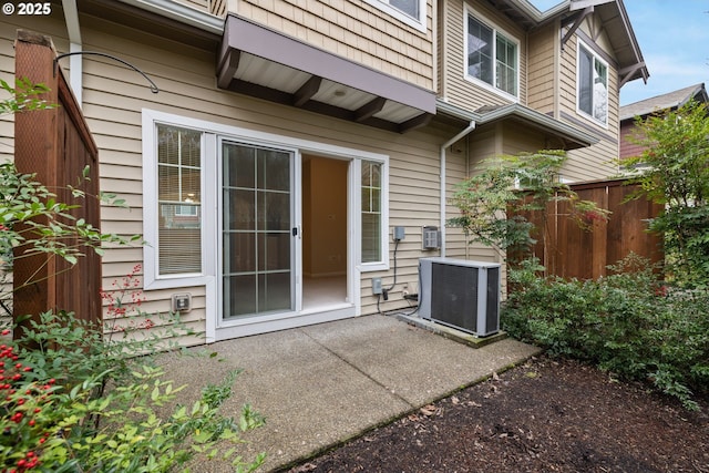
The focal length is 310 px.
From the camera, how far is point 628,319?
2.49 metres

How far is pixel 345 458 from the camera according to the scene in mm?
1621

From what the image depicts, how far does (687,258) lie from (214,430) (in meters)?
3.46

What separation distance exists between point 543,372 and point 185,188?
3639mm

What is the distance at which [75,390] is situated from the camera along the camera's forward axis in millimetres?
796

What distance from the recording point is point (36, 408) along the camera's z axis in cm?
66

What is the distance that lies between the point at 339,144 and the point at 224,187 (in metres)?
1.54

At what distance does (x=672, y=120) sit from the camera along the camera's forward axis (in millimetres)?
2457

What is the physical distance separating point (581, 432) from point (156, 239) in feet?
11.5

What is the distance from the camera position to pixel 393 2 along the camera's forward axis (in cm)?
373

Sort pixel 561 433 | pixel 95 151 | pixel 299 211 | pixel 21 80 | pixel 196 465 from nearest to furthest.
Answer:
pixel 21 80, pixel 196 465, pixel 561 433, pixel 95 151, pixel 299 211

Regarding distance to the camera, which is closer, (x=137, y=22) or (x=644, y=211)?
(x=137, y=22)

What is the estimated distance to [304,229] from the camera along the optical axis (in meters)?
7.25

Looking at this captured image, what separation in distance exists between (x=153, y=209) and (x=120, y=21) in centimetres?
161

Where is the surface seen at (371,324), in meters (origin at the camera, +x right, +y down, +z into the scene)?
(0.21, 1.08, 3.78)

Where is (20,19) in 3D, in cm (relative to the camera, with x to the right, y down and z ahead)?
(-252, -164, 231)

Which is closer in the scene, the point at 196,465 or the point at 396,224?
the point at 196,465

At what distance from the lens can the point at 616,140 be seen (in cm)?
784

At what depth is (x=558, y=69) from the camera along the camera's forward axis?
5977 mm

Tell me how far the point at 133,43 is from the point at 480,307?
13.4 ft

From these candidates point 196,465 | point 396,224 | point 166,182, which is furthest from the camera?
point 396,224

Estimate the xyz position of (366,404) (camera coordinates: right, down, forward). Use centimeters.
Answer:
(8, 112, 204)

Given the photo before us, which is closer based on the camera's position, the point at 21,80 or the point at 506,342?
the point at 21,80
